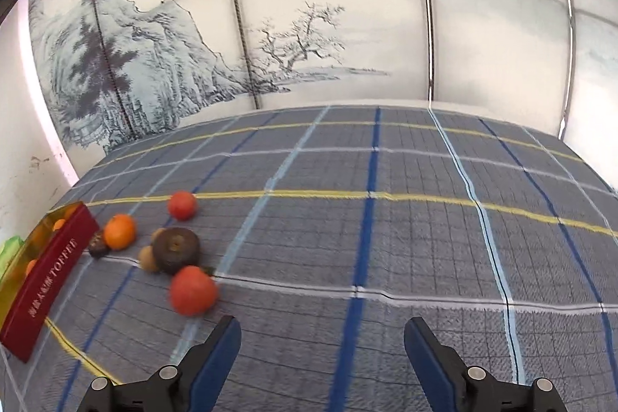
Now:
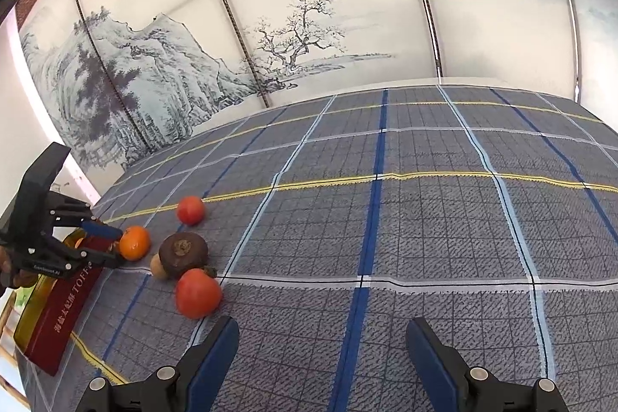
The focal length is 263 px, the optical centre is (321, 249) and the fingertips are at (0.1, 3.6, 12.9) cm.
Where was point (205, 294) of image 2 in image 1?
[202, 293]
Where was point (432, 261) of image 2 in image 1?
[419, 278]
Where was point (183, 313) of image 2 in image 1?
[177, 310]
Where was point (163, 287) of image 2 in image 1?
[151, 281]
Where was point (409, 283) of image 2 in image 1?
[399, 296]
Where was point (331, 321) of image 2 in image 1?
[328, 326]
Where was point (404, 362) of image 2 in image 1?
[395, 366]
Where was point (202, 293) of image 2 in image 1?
[199, 291]
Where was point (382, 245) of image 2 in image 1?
[374, 260]
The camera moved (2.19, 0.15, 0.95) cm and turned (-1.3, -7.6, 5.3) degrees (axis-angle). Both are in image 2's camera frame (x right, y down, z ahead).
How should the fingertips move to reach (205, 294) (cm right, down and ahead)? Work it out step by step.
Match in image 1: (202, 293)
Lens distortion: small
Without the rotation = (202, 293) rotated by (1.3, 7.6, -5.3) degrees = (246, 294)
Parallax in x = 246 - 205 = 41 px
Pixels from centre = 246 - 321 = -75 px
Depth = (focal length * move right - pixels from centre * move ahead) / parallax = (263 * 2.19 - (-75) * 0.95) / 41 = (575.97 - (-71.25)) / 41 = 647.22 / 41 = 15.8 cm
Right of the camera: about -7.5 cm
Down from the camera: about 3.0 cm
From the fingertips = (right, down, depth) - fingertips = (-7.5, 3.0, 15.8) - (0.1, 3.6, 12.9) = (-7.6, -0.6, 2.9) cm
Would the fingertips close on that exact spot? no
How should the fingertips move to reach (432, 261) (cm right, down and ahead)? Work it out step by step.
Match in image 1: (419, 278)
Lens distortion: small
Without the rotation = (419, 278) rotated by (1.3, 7.6, -5.3) degrees = (463, 262)
Parallax in x = 463 - 432 = 31 px
Pixels from centre = 463 - 321 = 142 px
Depth = (focal length * move right - pixels from centre * move ahead) / parallax = (263 * 2.19 - 142 * 0.95) / 31 = (575.97 - 134.9) / 31 = 441.07 / 31 = 14.2 cm
Right of the camera: about 6.5 cm
Down from the camera: about 0.7 cm
From the fingertips = (right, down, depth) - fingertips = (6.5, 0.7, 14.2) - (0.1, 3.6, 12.9) = (6.4, -2.9, 1.3) cm
Would the fingertips close on that exact spot? no
